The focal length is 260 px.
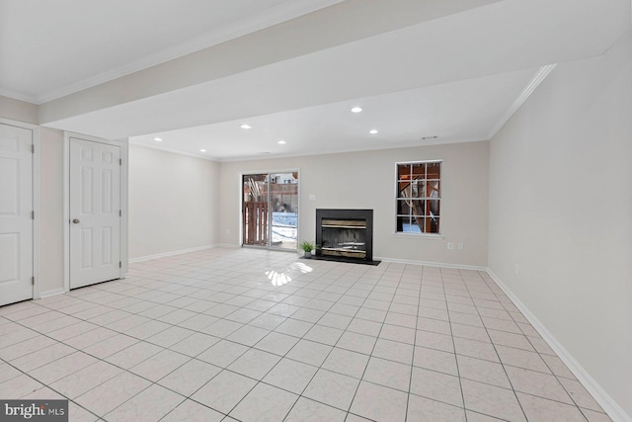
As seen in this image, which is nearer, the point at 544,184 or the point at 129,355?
the point at 129,355

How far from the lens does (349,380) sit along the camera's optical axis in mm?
1786

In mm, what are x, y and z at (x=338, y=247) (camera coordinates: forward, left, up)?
(6145, -534, -878)

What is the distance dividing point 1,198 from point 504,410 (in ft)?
17.0

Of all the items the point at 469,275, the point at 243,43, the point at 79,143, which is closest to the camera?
the point at 243,43

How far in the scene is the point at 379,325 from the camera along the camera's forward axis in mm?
2609

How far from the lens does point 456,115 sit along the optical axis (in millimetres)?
3648

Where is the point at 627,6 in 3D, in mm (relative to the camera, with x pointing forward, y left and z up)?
(1252, -1525, 1000)

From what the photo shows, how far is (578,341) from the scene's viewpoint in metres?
1.88

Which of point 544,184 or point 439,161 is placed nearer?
point 544,184

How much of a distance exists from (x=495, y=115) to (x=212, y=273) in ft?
16.8

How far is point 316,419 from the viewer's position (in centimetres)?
146

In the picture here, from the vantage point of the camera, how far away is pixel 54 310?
292 centimetres

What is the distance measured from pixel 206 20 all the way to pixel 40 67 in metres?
2.02

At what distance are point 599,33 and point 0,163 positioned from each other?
216 inches

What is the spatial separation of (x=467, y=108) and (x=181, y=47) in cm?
337

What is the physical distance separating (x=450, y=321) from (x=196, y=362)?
8.08 ft

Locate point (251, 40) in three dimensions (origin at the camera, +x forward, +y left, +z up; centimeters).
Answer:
(187, 47, 125)

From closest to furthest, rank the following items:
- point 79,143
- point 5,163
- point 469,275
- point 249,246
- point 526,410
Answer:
point 526,410
point 5,163
point 79,143
point 469,275
point 249,246

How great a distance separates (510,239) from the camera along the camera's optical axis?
3479mm

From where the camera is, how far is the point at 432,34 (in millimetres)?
1463

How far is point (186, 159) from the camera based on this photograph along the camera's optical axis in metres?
6.47
